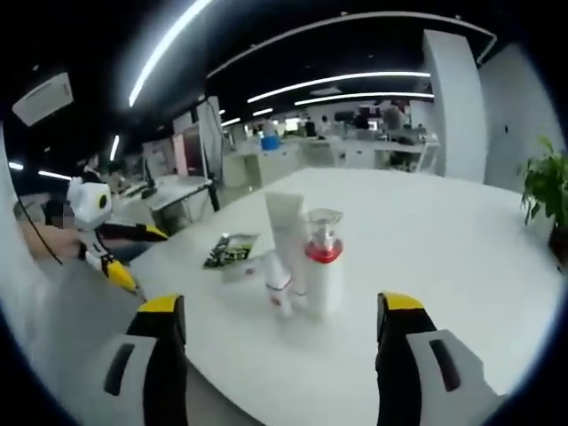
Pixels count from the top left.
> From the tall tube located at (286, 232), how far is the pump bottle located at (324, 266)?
2.5 inches
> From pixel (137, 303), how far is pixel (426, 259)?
25.8 inches
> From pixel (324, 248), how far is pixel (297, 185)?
29.4 inches
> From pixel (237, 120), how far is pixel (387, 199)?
200.8 inches
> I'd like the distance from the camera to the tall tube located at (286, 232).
9.3 inches
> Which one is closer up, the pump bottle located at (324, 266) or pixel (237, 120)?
the pump bottle located at (324, 266)
